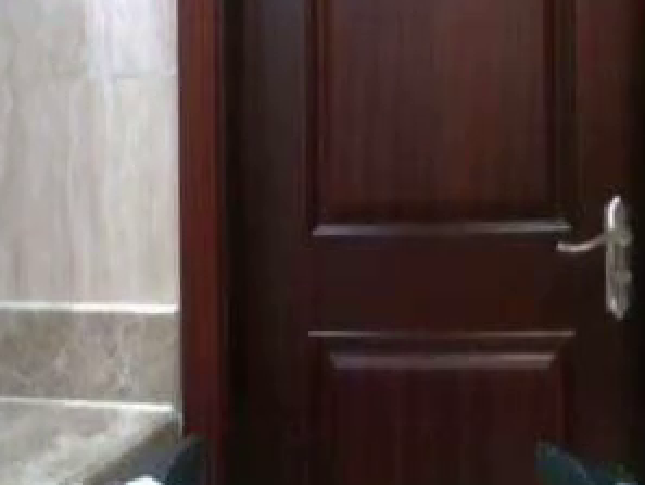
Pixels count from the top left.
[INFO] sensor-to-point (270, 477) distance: 123.0 centimetres
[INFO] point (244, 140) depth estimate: 123.3 centimetres
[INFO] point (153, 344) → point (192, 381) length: 7.8 centimetres
